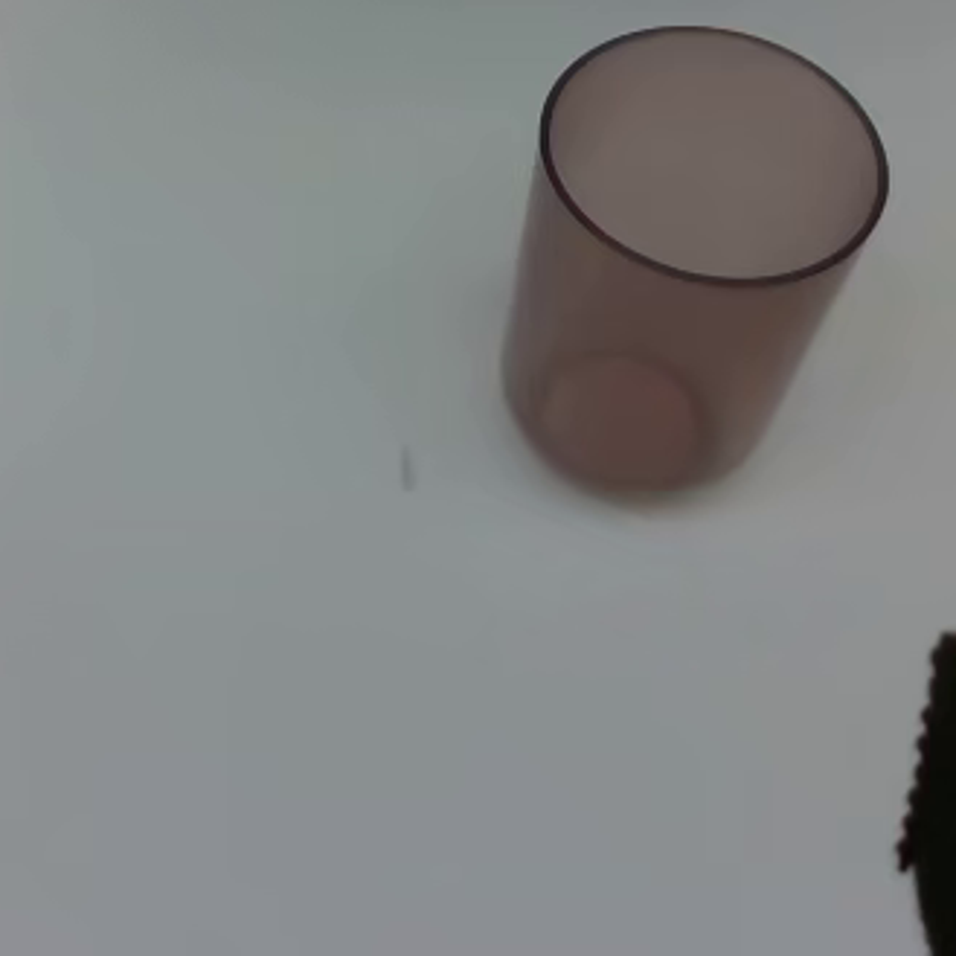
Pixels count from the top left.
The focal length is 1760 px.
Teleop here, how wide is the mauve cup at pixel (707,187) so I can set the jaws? roughly 64 millimeters
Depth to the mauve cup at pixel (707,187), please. I'd estimate 393 millimeters.
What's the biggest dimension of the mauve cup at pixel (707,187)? It measures roughly 104 millimeters.
